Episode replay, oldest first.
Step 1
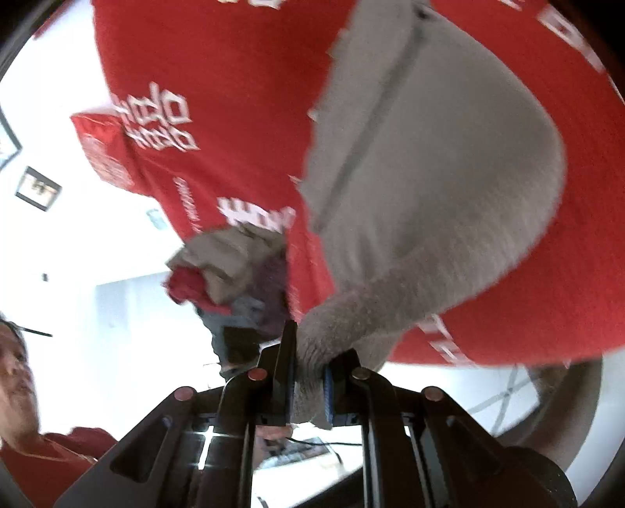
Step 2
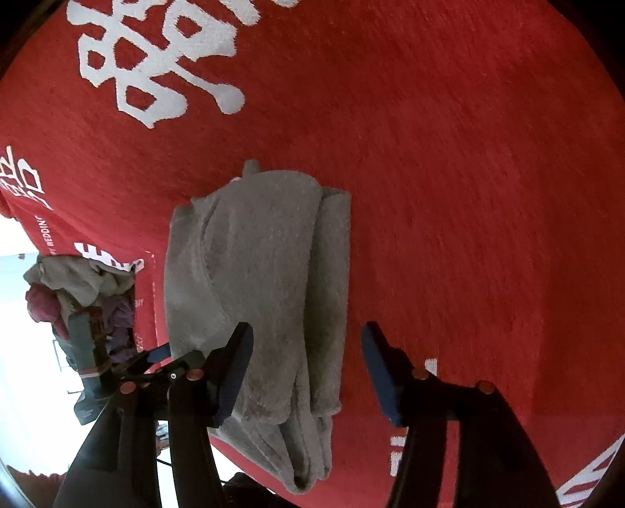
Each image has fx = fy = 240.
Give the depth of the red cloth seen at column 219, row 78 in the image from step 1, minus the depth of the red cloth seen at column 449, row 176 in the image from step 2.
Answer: 226 mm.
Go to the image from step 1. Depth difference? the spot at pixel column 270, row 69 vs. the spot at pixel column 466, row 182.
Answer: 207 mm.
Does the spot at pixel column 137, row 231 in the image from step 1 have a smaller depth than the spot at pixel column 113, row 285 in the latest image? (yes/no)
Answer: No.
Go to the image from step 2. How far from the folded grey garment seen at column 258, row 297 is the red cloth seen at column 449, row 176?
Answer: 146 mm.
